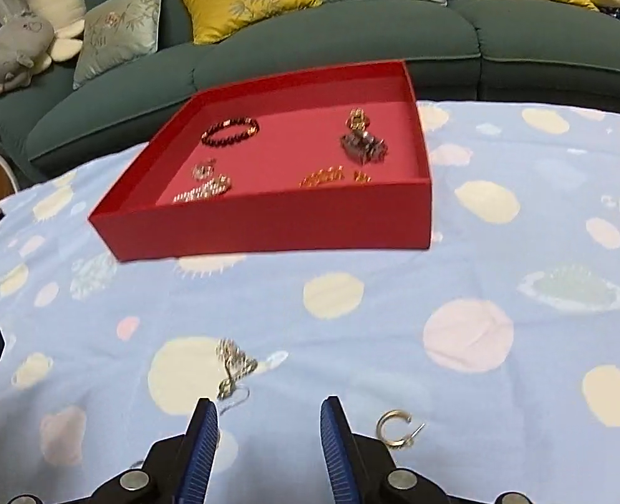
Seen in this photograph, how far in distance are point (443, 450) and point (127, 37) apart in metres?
1.491

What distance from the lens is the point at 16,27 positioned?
38.22 inches

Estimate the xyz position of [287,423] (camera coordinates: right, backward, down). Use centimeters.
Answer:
(-0.9, -16.6, 7.9)

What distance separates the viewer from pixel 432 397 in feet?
0.530

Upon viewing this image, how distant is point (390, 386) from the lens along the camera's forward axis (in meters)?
0.170

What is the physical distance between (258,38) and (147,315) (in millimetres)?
903

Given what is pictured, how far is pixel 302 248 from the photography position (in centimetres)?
24.8

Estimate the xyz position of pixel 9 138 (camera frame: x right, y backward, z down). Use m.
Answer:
(-1.048, -1.023, -0.460)

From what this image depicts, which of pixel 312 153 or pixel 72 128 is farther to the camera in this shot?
pixel 72 128

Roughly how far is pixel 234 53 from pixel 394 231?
86.6 centimetres

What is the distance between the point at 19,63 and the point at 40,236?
111.9 centimetres

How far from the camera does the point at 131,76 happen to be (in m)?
1.001

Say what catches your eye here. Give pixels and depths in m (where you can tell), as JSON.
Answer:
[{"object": "gold hoop earring", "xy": [394, 428]}, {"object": "silver chain earring", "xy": [235, 367]}, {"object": "red tray", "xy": [266, 223], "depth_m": 0.237}]

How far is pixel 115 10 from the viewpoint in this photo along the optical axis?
1.128 metres

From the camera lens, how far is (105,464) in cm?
16.2

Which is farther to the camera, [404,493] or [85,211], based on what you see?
[85,211]

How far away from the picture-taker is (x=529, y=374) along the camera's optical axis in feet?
0.516

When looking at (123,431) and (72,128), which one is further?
(72,128)
